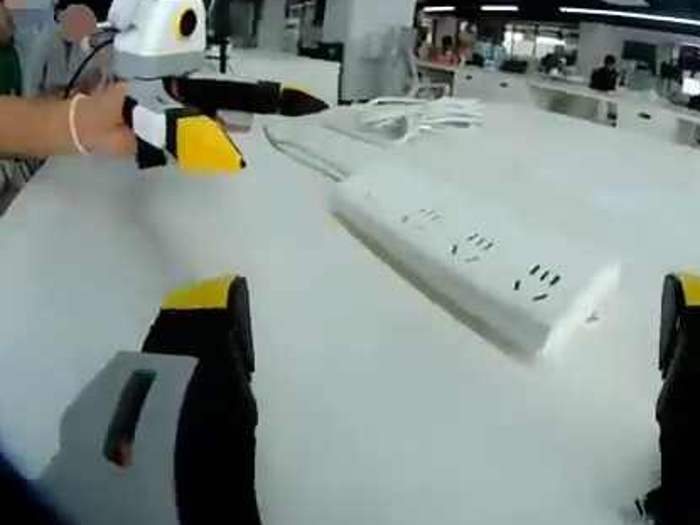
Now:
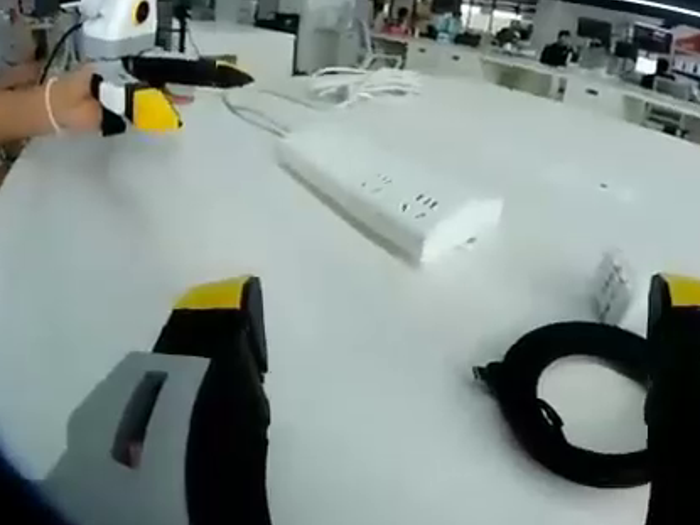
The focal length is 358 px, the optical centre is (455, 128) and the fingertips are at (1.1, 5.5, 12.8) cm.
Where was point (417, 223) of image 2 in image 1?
[535, 307]
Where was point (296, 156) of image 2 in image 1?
[357, 208]
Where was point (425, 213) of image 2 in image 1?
[547, 293]
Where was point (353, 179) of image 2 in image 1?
[439, 242]
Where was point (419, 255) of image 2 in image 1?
[537, 348]
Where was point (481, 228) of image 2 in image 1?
[600, 301]
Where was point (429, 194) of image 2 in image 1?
[546, 267]
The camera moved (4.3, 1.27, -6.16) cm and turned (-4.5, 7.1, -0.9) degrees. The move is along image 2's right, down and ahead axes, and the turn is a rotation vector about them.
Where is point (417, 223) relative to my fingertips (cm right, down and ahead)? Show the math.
Match in image 1: (535, 307)
Lens distortion: too large to triangulate
Estimated depth ≈ 22.4 cm
Right of the camera ≈ -2.5 cm
Down from the camera ≈ 6.1 cm
Offset = (right, down, depth) - fingertips = (-2.5, 6.1, 22.4) - (1.1, 5.5, 12.8) = (-3.6, 0.6, 9.6) cm
Between the fingers? no
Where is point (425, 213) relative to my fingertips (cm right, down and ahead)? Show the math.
Match in image 1: (547, 293)
Lens distortion: too large to triangulate
Estimated depth ≈ 23.2 cm
Right of the camera = (x - centre x) · depth / focal length = (425 - 455) · 23.2 / 358 = -1.9 cm
Down from the camera = (y - centre y) · depth / focal length = (213 - 128) · 23.2 / 358 = 5.5 cm
Offset = (right, down, depth) - fingertips = (-1.9, 5.5, 23.2) - (1.1, 5.5, 12.8) = (-3.0, 0.0, 10.4) cm
Between the fingers? no
